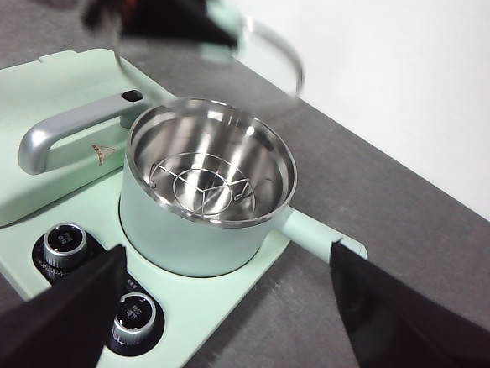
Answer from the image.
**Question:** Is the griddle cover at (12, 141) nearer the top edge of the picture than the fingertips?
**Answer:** Yes.

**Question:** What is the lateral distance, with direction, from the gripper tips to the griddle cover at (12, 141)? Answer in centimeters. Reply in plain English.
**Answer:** The horizontal offset in the image from the tool tip to the griddle cover at (12, 141) is 19.9 centimeters left.

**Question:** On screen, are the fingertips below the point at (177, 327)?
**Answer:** No.

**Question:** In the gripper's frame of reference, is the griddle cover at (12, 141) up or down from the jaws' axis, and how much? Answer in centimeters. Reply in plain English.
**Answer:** In the end effector's frame, the vertical correction needed to align with the griddle cover at (12, 141) is 3.5 centimeters down.

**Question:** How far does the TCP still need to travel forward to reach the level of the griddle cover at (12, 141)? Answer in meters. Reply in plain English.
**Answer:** The approach-axis offset between the TCP and the griddle cover at (12, 141) is 0.231 meters.

